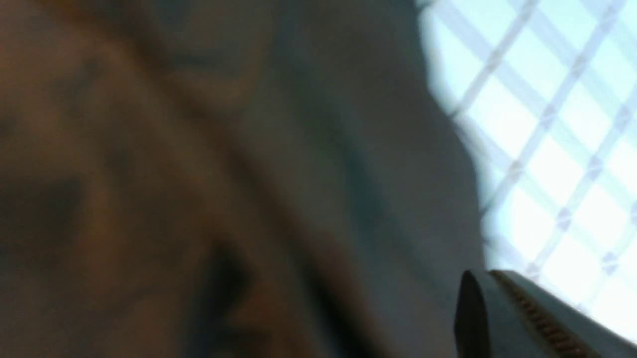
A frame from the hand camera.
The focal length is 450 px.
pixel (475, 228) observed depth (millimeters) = 247
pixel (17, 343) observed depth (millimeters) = 179
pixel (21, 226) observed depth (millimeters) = 177
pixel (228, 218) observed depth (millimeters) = 202
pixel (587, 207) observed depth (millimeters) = 276
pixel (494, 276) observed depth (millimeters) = 104
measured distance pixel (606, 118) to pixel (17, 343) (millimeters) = 327
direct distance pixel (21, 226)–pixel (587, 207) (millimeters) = 295
